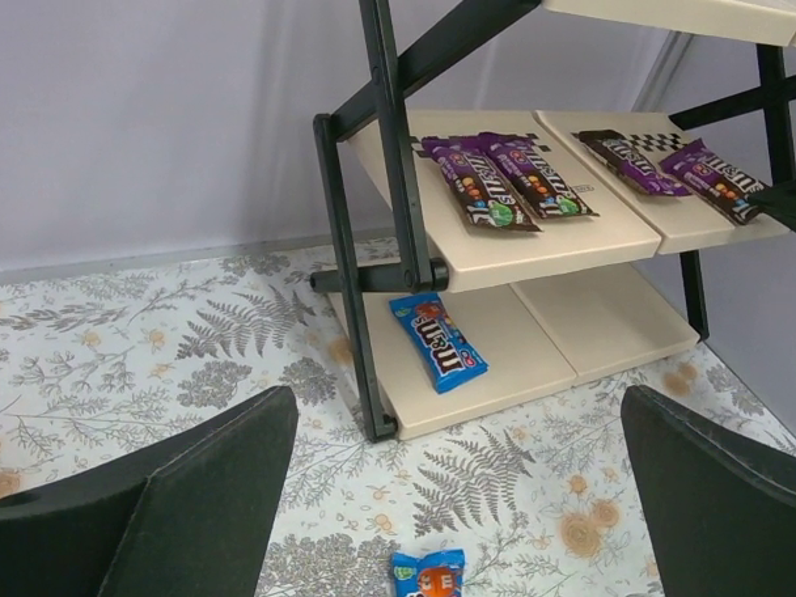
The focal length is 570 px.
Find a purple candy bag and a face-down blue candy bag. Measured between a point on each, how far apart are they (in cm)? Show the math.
Purple candy bag: pixel (623, 160), depth ≈ 59.1 cm
Face-down blue candy bag: pixel (431, 575), depth ≈ 46.5 cm
Offset in the image plane ≈ 42.6 cm
Depth offset = 59.1 − 46.5 = 12.6 cm
Straight-line distance = √(offset in the image plane² + depth offset²) = √(42.6² + 12.6²) = 44.4 cm
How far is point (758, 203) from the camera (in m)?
0.568
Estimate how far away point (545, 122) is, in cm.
64.8
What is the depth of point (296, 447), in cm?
53.4
